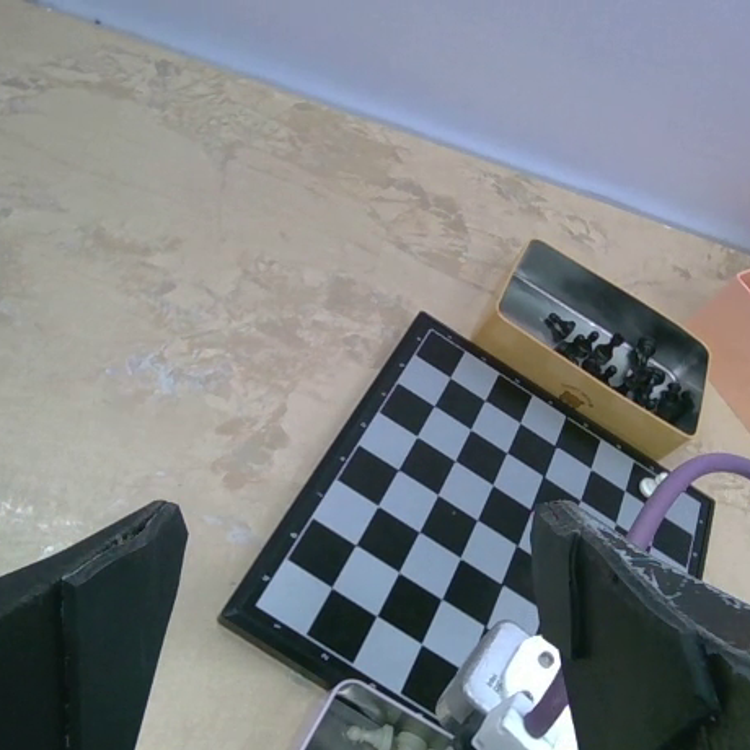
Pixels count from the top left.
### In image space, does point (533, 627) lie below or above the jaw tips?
below

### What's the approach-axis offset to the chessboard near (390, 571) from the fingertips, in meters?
0.130 m

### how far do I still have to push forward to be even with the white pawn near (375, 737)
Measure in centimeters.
3.9 cm

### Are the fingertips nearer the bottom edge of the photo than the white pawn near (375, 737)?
no

